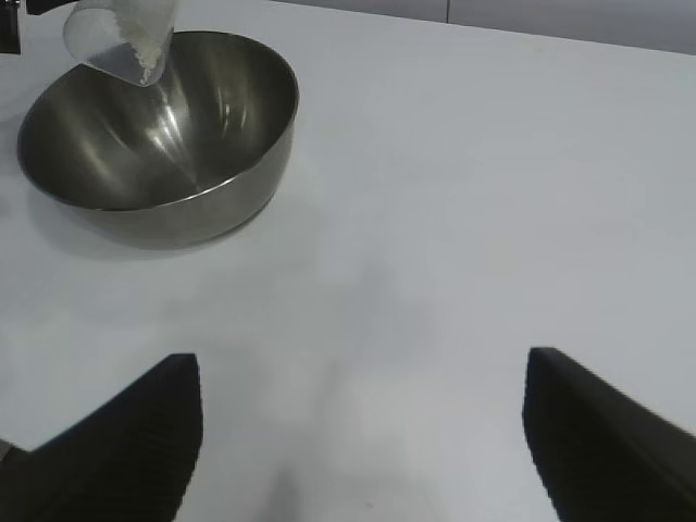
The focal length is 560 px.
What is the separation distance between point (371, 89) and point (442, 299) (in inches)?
10.86

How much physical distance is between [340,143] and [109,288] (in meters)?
0.241

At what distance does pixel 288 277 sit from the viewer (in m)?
0.422

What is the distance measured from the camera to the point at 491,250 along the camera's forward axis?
1.433 ft

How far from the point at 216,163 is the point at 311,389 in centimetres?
24.2

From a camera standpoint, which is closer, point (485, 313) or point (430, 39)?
point (485, 313)

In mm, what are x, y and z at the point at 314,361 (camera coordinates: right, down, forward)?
(-25, 76, 374)

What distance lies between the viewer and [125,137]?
19.14 inches

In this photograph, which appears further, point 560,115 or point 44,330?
point 560,115

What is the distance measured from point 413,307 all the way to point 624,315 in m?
0.147

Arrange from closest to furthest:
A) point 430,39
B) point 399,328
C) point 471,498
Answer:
point 471,498
point 399,328
point 430,39

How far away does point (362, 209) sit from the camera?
469 mm

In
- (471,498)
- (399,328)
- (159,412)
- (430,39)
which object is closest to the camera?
(159,412)

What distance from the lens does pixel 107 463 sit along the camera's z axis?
8.0cm

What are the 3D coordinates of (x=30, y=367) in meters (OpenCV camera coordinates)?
(-0.214, 0.079, 0.375)

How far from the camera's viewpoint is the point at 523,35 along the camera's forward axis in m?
0.653

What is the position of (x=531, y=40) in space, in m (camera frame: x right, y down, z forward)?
(0.206, -0.239, 0.646)

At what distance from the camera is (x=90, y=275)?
1.398 feet

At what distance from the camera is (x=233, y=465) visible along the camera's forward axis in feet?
1.082

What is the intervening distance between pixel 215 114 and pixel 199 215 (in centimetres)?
16.7

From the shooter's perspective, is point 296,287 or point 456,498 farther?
point 296,287

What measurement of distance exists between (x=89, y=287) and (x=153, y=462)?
359 millimetres

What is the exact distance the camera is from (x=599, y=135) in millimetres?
529
